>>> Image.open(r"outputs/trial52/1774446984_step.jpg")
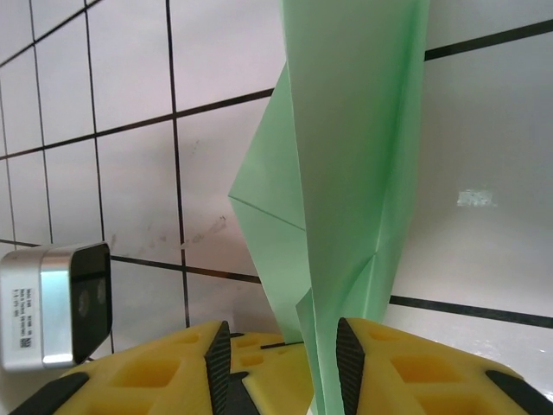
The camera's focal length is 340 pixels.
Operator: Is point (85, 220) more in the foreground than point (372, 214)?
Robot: no
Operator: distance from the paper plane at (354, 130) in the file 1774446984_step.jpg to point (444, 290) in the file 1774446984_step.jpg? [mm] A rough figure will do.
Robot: 74
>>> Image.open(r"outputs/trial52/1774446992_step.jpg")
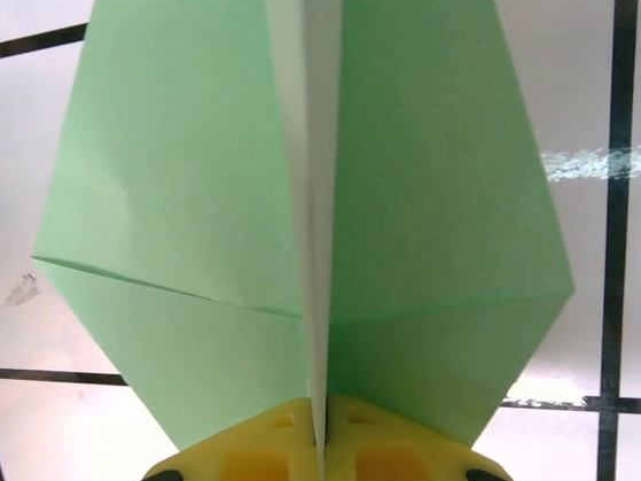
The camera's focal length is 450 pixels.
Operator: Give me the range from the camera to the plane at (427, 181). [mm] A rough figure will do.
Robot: 84
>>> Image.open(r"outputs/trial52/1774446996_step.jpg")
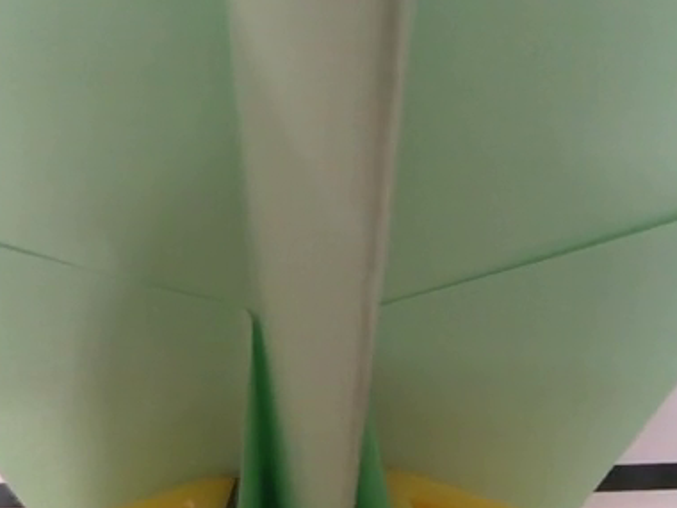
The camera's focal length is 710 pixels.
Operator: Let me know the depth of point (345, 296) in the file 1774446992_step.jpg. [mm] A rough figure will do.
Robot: 87
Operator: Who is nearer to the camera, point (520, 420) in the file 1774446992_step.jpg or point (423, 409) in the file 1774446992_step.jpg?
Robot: point (423, 409) in the file 1774446992_step.jpg
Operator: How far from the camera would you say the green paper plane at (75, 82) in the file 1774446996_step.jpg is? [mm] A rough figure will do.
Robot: 79
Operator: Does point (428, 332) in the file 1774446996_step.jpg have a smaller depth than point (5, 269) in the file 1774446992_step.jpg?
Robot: yes
